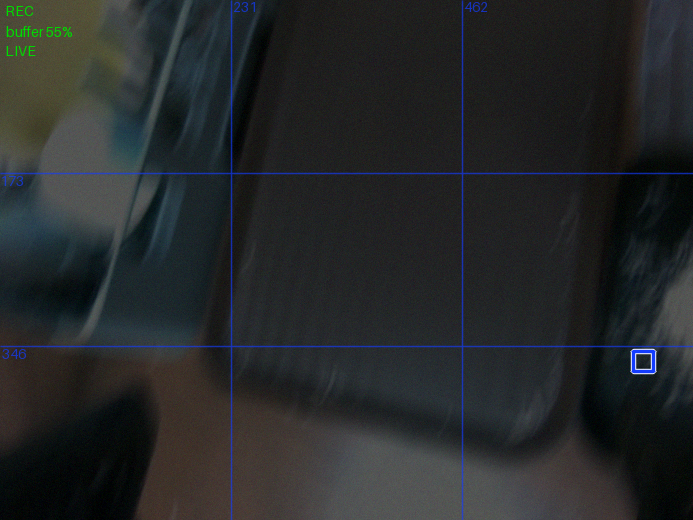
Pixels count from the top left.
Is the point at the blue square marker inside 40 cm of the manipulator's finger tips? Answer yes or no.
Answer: yes
